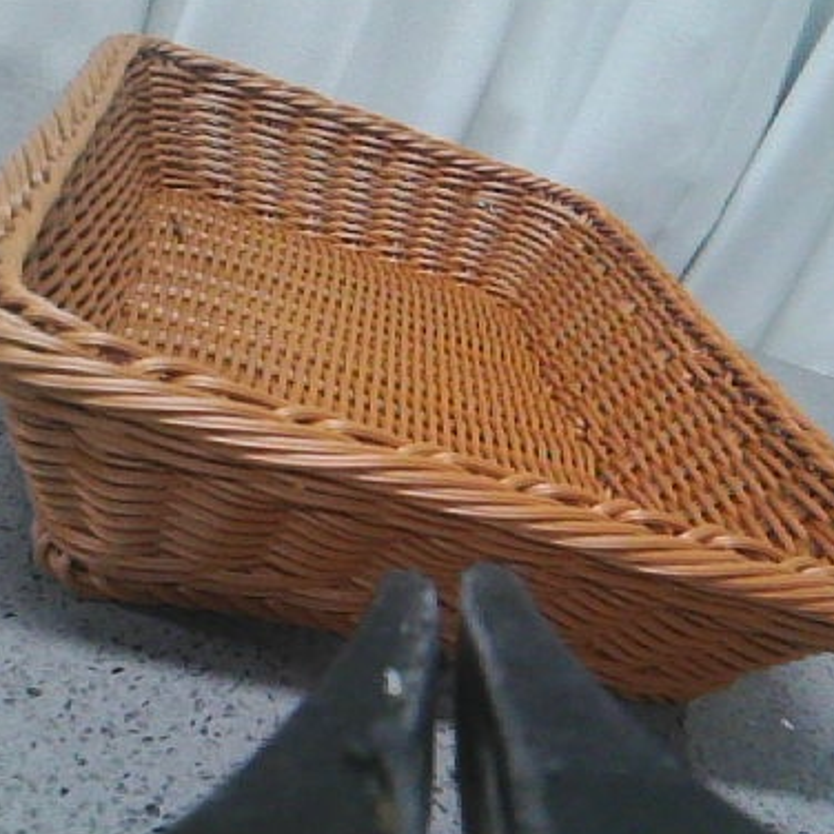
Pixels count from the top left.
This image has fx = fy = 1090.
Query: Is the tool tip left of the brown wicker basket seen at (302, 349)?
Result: no
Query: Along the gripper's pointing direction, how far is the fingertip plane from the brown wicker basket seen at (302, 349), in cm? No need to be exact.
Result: 26 cm
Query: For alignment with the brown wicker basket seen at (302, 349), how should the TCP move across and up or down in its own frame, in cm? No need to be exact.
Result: 5 cm left, 5 cm down
